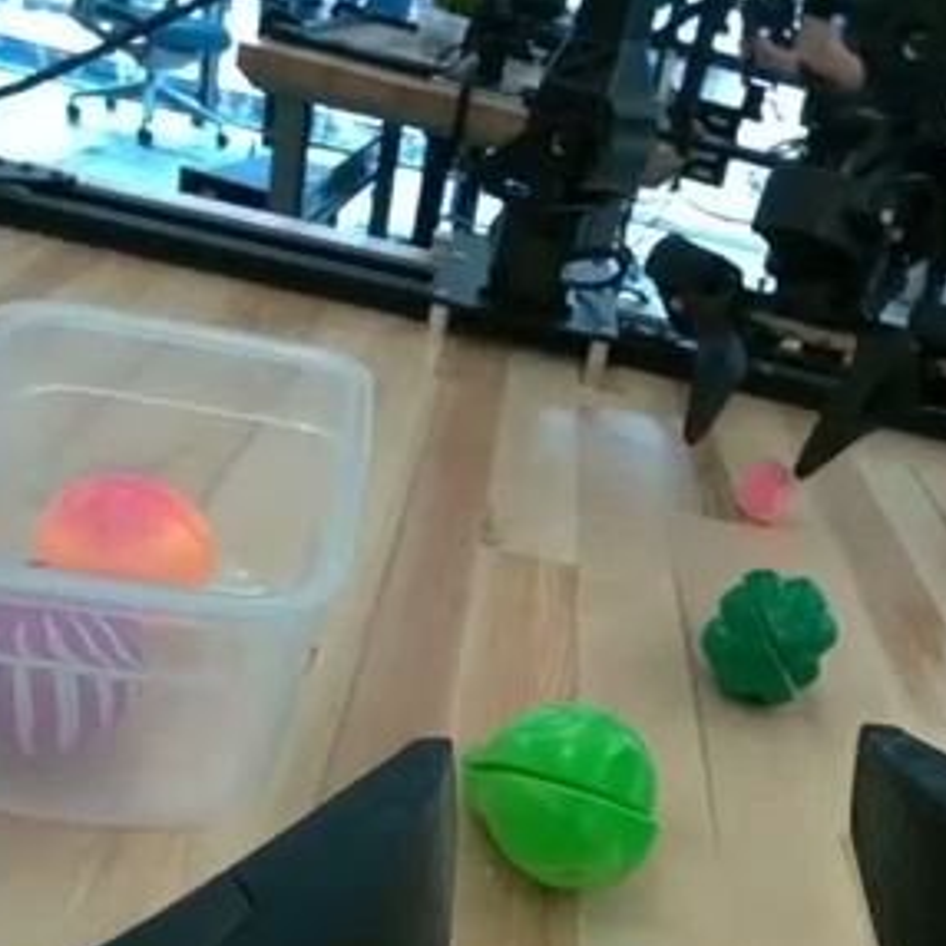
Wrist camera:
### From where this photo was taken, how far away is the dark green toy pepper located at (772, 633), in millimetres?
About 388 mm

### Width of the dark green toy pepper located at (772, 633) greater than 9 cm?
Nope

